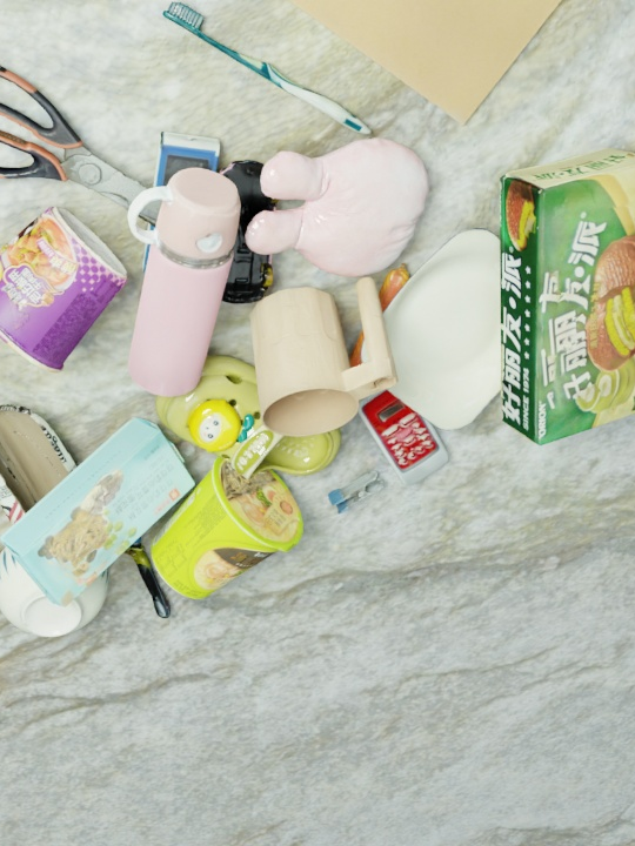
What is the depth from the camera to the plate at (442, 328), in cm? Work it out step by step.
Edges: (451, 237), (454, 429)
True size parallel to the image plane ≈ 17.3 cm
Size in the image = √((454 - 451)² + (429 - 237)²) = 192 px
Focal length ≈ 1080 px
Depth = focal length × true size / size in the image = 1080 × 17.3 / 192 = 97.3 cm
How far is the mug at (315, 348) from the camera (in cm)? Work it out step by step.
Edges: (303, 286), (325, 432)
True size parallel to the image plane ≈ 12.6 cm
Size in the image = √((325 - 303)² + (432 - 286)²) = 148 px
Depth = focal length × true size / size in the image = 1080 × 12.6 / 148 = 91.9 cm
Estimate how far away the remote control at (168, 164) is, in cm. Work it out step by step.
Edges: (175, 133), (154, 224)
True size parallel to the image plane ≈ 7.7 cm
Size in the image = √((175 - 154)² + (224 - 133)²) = 93 px
Depth = focal length × true size / size in the image = 1080 × 7.7 / 93 = 89.4 cm
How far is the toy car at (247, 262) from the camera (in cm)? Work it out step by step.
Edges: (247, 160), (249, 302)
True size parallel to the image plane ≈ 12.0 cm
Size in the image = √((249 - 247)² + (302 - 160)²) = 142 px
Depth = focal length × true size / size in the image = 1080 × 12.0 / 142 = 91.3 cm
